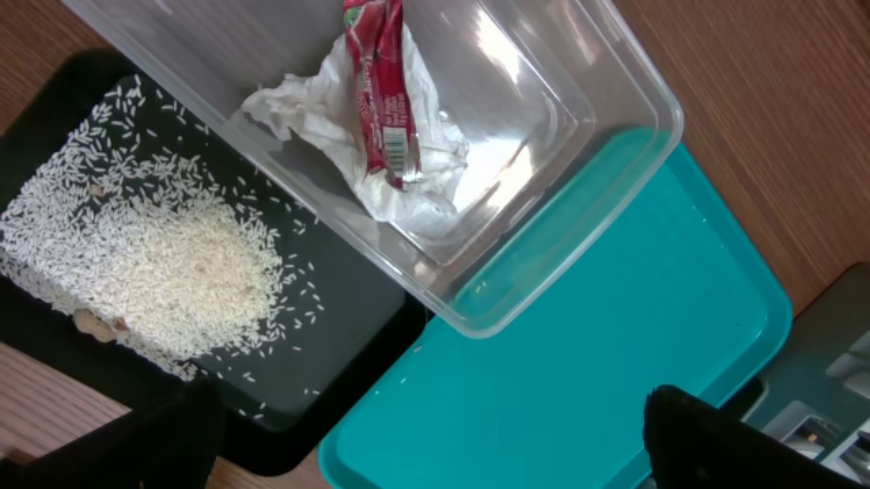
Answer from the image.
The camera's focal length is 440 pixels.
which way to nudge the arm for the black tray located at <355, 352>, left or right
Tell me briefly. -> Measured against the claw, the black tray located at <355, 352> lies left.
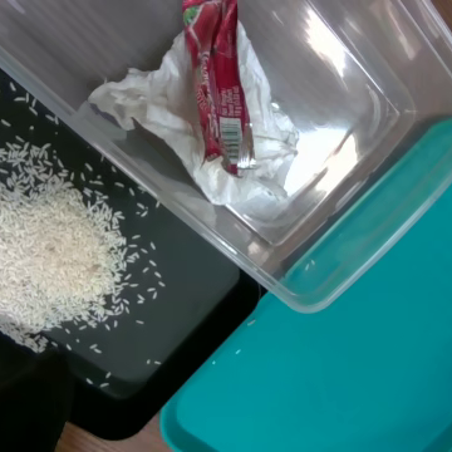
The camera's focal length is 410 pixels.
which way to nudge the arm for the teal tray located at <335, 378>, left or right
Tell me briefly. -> Measured against the claw, the teal tray located at <335, 378> lies right.
